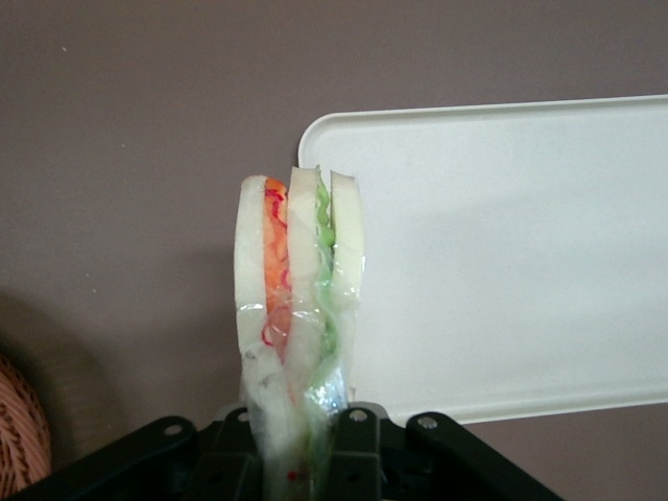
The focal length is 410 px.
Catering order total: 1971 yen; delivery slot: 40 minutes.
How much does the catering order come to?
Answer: The catering order comes to 1971 yen.
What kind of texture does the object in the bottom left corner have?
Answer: A woven, wicker-like texture
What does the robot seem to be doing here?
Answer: It seems to be moving a wrapped sandwich with its gripper, next to a white tray.
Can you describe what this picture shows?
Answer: A black gripper holds a sandwich in clear plastic wrap beside a white tray on a brownish-grey surface, with part of a woven basket at the lower left.
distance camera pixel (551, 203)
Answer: The camera is 13.8 inches from pixel (551, 203).
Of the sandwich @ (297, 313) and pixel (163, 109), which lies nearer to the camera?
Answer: the sandwich @ (297, 313)
